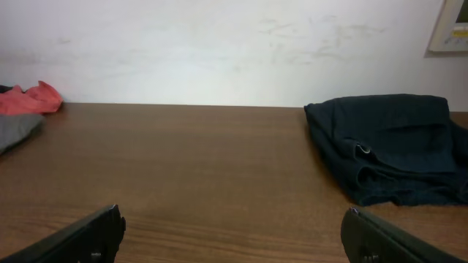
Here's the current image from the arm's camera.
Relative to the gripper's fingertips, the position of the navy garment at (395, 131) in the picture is higher.
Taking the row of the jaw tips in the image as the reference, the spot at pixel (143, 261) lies below it.
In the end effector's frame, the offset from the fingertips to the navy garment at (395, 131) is 276 mm right, 97 mm down and 294 mm forward.
